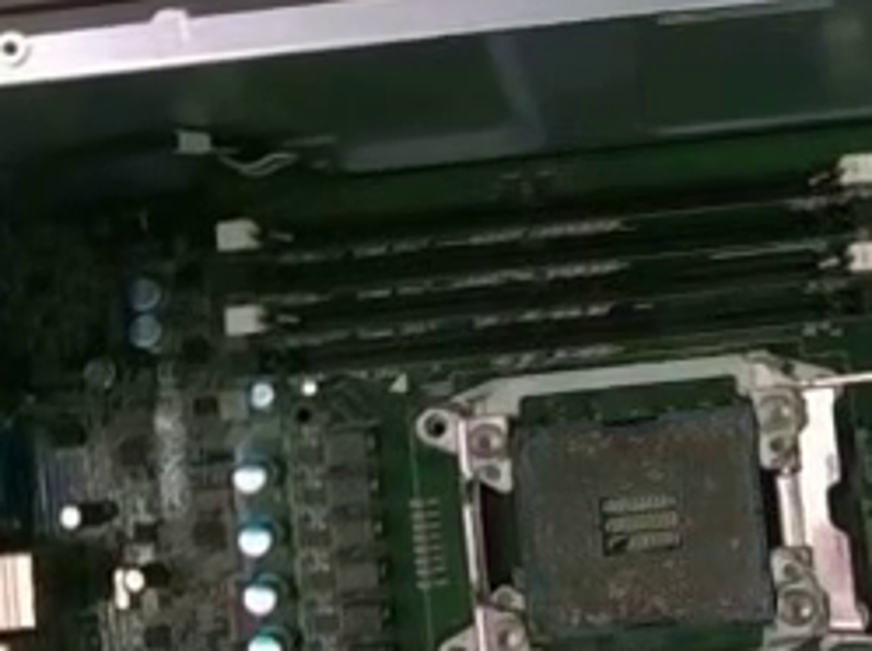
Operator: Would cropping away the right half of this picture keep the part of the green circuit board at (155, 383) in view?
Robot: Yes.
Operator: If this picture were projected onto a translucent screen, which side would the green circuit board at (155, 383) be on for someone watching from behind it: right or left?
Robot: Right.
